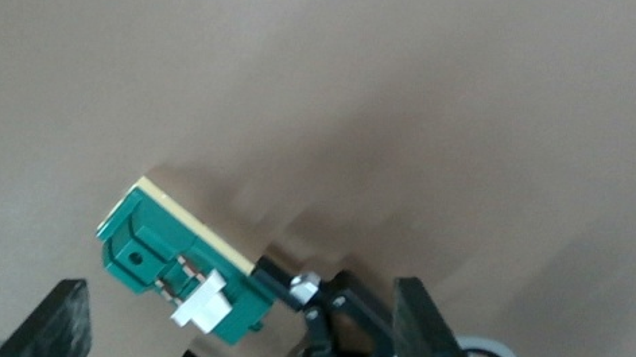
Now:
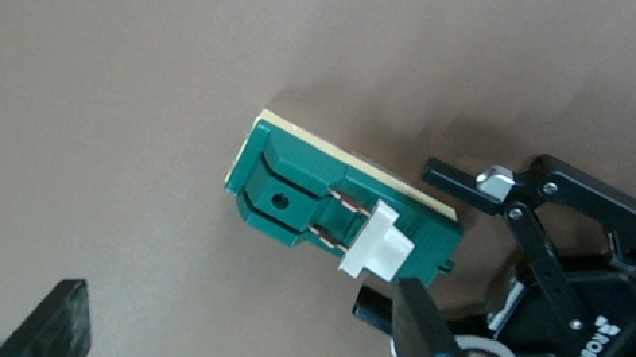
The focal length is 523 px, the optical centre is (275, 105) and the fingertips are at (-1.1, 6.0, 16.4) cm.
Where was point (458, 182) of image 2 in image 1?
[277, 281]
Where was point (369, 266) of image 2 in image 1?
[194, 318]
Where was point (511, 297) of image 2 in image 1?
out of view
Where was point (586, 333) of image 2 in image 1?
out of view
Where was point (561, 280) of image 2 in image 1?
out of view
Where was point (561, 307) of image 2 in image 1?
out of view
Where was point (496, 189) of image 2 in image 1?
[303, 293]
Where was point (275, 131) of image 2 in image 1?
[146, 200]
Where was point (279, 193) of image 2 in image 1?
[136, 252]
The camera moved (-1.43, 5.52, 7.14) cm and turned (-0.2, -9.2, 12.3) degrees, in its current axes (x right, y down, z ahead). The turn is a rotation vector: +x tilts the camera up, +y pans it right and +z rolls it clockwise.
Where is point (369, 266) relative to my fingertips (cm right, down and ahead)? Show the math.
In image 1: (194, 318)
Lens distortion: small
Without the rotation = (194, 318) rotated by (0.2, 9.2, -12.3) degrees = (325, 318)
Disparity in y = 318 - 266 = 52 px
Pixels from centre = 318 - 105 = 213 px
Depth = (focal length * move down - pixels from centre * move ahead) / disparity = (523 * 5.52 - 213 * 7.14) / 52 = (2886.96 - 1520.82) / 52 = 1366.14 / 52 = 26.3 cm
Right of the camera = (x - centre x) * depth / focal length = (369 - 275) * 26.3 / 523 = 4.7 cm
Down from the camera = (y - centre y) * depth / focal length = (266 - 105) * 26.3 / 523 = 8.1 cm
Offset = (right, down, depth) - fingertips = (4.7, 8.1, 26.3) - (-1.1, 6.0, 16.4) = (5.8, 2.1, 9.9) cm
Between the fingers? no
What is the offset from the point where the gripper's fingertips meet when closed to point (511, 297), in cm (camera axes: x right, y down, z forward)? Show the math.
In image 1: out of view, so can't triangulate
Estimated depth ≈ 24.8 cm
Right of the camera = (x - centre x) * depth / focal length = (511 - 275) * 24.8 / 523 = 11.2 cm
Down from the camera = (y - centre y) * depth / focal length = (297 - 105) * 24.8 / 523 = 9.1 cm
Offset = (right, down, depth) - fingertips = (11.2, 9.1, 24.8) - (-1.1, 6.0, 16.4) = (12.3, 3.1, 8.4) cm
Between the fingers? no
